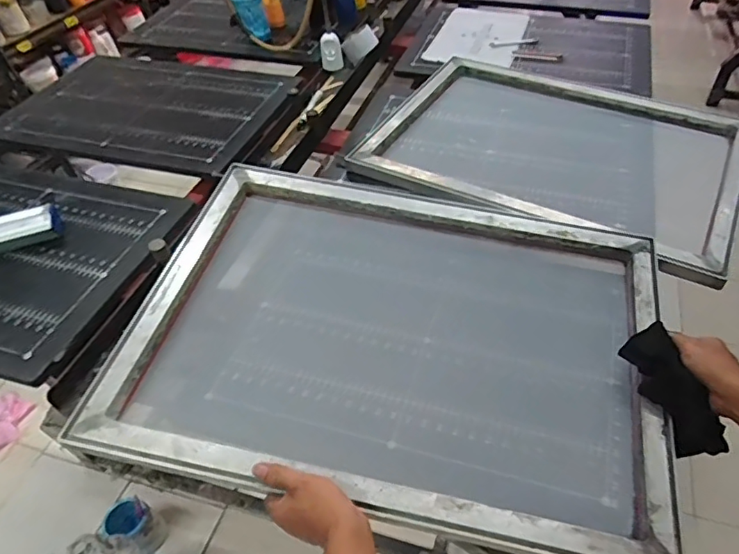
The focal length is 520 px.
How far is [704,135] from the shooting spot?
36.66 inches

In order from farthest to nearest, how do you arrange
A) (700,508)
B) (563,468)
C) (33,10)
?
(33,10) → (700,508) → (563,468)

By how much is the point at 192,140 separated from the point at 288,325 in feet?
1.82

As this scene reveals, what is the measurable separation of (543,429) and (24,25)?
7.786 ft

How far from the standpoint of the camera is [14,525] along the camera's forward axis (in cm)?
140.7

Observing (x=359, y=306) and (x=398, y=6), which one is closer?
(x=359, y=306)

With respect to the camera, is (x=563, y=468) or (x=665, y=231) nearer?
(x=563, y=468)

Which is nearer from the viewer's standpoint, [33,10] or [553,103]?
[553,103]

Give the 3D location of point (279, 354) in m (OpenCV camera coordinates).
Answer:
(-0.120, 0.105, 0.710)

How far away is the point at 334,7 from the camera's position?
4.757 ft

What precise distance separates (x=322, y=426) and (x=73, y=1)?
2.31m

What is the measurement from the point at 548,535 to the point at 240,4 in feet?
4.52

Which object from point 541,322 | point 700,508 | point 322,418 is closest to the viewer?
point 322,418

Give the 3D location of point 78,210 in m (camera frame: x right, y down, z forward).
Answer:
(-0.510, -0.115, 0.971)

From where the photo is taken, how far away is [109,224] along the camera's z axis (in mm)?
934

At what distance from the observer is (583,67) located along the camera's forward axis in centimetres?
114.2

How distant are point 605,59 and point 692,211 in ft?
1.32

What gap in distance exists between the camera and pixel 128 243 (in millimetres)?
897

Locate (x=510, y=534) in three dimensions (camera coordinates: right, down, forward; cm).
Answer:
(14.3, 26.0, 50.3)

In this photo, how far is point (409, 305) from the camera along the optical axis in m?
0.75

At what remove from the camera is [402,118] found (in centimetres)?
106.2

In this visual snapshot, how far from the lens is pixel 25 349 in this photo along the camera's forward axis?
0.78m

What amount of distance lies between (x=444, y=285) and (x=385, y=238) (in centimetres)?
11.9
